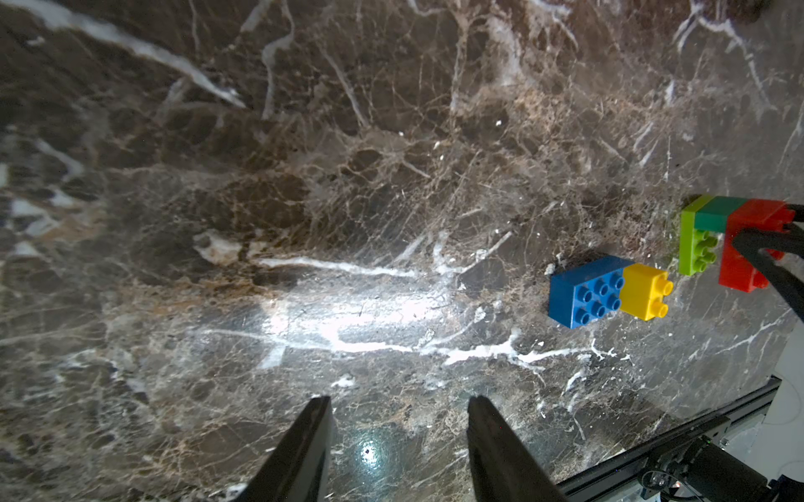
- Give the true size of the yellow brick located at (644, 291) along its longest axis. In centimeters, please.
- approximately 3.5 cm
- distance from the blue brick located at (583, 291) to the yellow brick located at (644, 291)? In centimeters, please.
- approximately 4.5 cm
